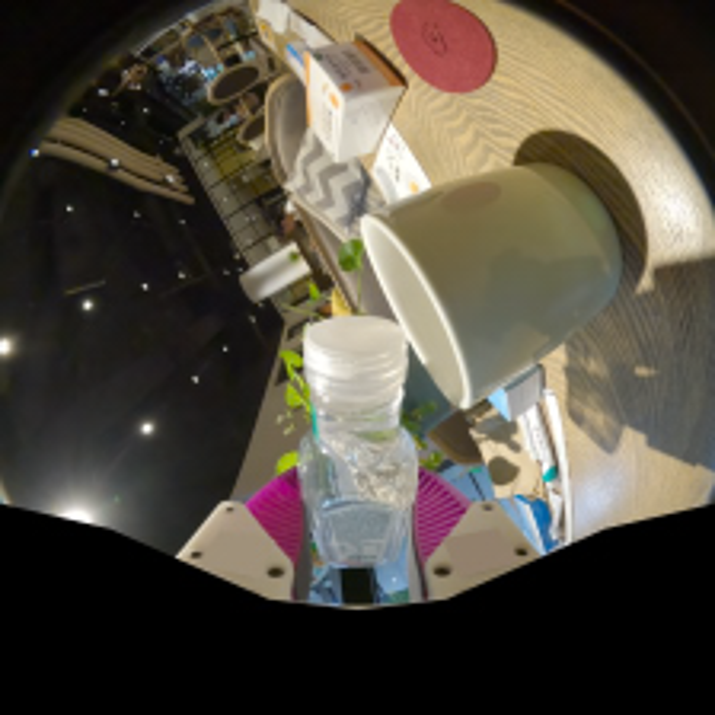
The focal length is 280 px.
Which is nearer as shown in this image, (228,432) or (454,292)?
(454,292)

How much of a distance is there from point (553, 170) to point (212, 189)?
687.7cm

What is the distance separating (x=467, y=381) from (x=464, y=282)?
2.8 cm

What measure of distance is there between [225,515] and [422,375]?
10.56 inches

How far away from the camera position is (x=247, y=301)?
5.262 m

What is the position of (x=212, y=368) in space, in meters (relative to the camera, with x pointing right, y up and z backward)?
(-2.055, -0.170, -3.563)

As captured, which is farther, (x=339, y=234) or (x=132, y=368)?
(x=132, y=368)

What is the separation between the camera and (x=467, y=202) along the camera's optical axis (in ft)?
0.230

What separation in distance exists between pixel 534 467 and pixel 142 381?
128.02 inches

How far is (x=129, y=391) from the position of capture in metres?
2.080

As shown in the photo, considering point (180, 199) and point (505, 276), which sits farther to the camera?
point (180, 199)

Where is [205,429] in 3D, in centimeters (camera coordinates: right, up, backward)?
(-173.1, -82.7, -276.4)

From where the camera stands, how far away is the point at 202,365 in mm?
3424

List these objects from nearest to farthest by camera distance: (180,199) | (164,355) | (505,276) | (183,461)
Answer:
(505,276) < (183,461) < (164,355) < (180,199)

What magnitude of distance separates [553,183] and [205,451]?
10.521 ft

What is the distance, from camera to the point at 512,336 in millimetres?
71

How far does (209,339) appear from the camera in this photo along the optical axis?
152.30 inches

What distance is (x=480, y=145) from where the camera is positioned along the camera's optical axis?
0.117m

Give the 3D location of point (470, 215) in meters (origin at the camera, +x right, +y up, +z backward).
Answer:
(0.032, 0.040, -0.068)

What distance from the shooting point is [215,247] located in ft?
17.105

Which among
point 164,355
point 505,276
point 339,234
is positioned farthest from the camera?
point 164,355

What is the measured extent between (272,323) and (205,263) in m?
2.019

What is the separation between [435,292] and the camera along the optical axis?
2.59 inches
